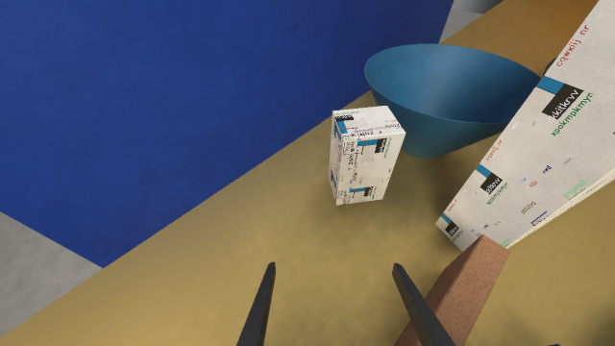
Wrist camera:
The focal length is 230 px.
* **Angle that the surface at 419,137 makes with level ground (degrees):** 59°
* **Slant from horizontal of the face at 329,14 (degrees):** 90°
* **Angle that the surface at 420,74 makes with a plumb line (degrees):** 31°
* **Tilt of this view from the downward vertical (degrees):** 42°
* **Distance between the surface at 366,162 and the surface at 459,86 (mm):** 180mm
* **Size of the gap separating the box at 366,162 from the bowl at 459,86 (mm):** 5mm
